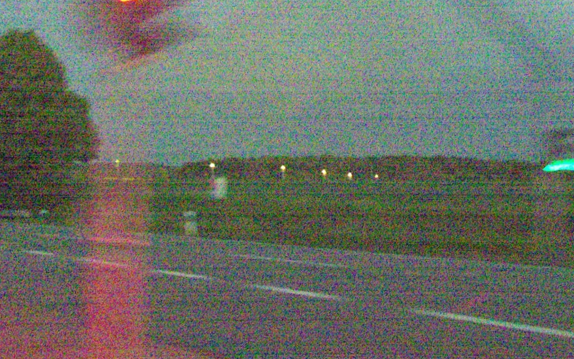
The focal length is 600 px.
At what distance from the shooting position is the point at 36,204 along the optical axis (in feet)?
144

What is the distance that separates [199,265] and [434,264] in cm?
538

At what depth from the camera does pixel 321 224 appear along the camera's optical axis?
24.3 metres

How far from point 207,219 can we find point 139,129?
26.2m

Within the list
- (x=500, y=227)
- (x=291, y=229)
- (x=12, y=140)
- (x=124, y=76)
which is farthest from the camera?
(x=12, y=140)

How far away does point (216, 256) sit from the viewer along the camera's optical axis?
1489 centimetres

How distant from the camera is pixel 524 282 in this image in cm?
1049

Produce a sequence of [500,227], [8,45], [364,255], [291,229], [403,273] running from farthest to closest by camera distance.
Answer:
1. [8,45]
2. [291,229]
3. [500,227]
4. [364,255]
5. [403,273]

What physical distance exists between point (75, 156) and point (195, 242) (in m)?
28.3

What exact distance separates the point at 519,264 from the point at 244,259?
21.7ft

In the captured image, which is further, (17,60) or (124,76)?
(17,60)

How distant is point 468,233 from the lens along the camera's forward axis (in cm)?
1778

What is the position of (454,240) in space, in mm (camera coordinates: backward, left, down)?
(-18196, -5239, 1842)

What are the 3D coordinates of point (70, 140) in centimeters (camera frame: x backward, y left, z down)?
(-4458, 1546, -273)

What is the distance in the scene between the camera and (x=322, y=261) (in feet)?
46.4

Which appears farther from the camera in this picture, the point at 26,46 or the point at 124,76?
the point at 26,46

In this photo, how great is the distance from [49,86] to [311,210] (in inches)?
1054

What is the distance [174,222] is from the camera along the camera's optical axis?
98.6ft

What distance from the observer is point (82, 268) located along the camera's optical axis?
39.6 feet

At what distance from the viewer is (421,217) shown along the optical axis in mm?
22229

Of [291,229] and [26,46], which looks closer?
[291,229]

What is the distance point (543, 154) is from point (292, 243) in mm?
8908

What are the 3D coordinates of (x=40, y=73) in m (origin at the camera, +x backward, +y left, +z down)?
(-44.74, 17.62, -7.40)
